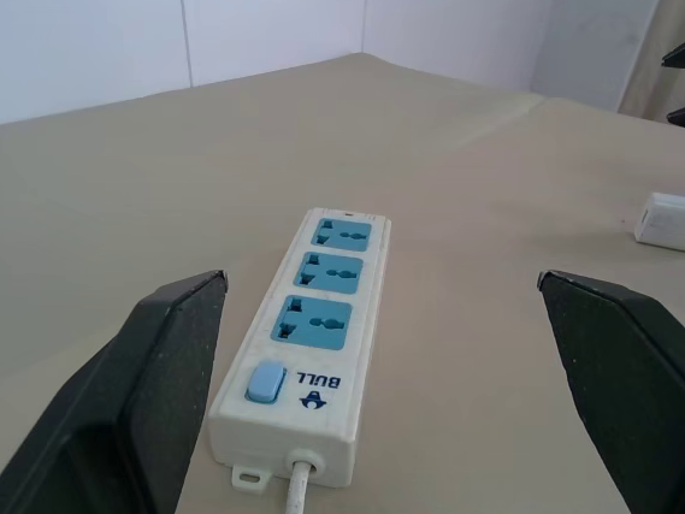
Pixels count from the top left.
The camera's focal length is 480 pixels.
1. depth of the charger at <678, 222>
Roughly 13.4 inches from the viewpoint.
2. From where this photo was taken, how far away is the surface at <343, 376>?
Somewhere near 7.3 inches.
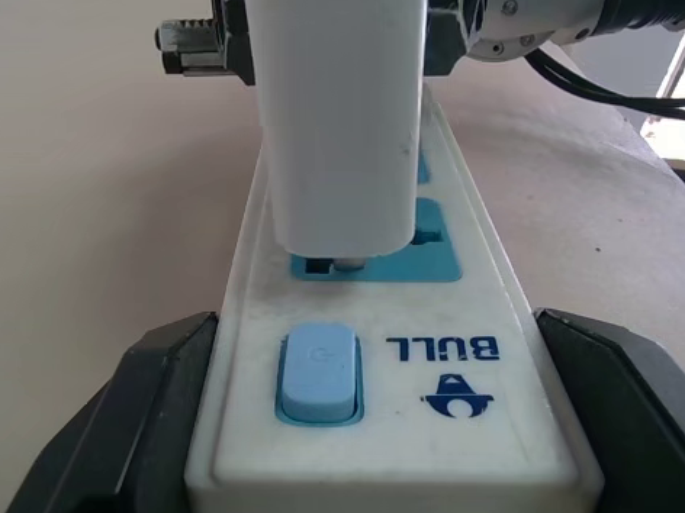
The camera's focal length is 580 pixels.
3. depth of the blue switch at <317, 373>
Roughly 3.3 inches from the viewpoint.
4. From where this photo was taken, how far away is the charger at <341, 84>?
Somewhere near 3.0 inches.
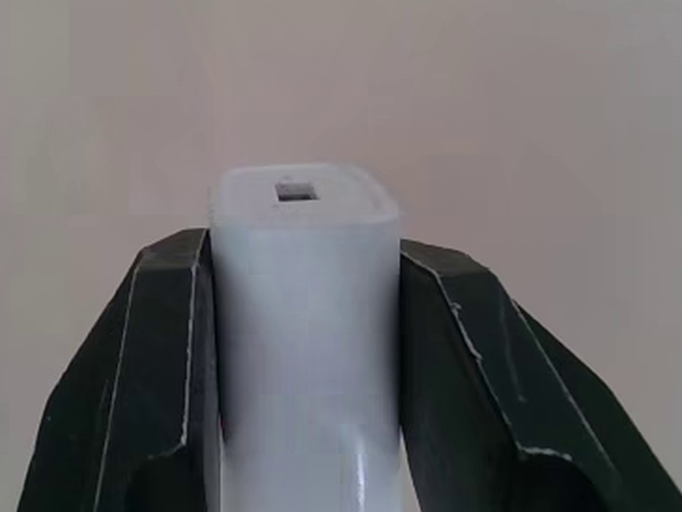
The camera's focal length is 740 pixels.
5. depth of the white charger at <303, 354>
Roughly 3.4 inches from the viewpoint.
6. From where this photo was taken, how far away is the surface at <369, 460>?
Somewhere near 3.6 inches.
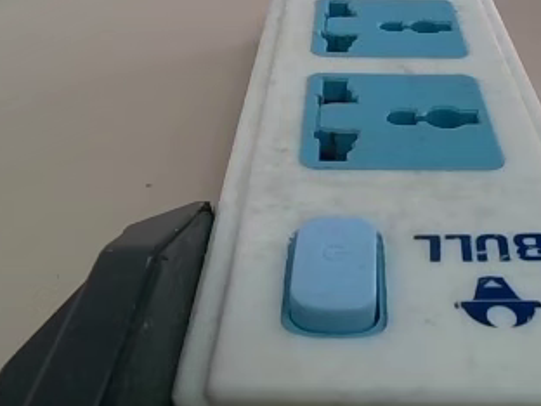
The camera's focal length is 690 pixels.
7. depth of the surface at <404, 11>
Roughly 6.2 inches from the viewpoint.
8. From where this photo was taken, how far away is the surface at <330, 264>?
Somewhere near 3.3 inches.
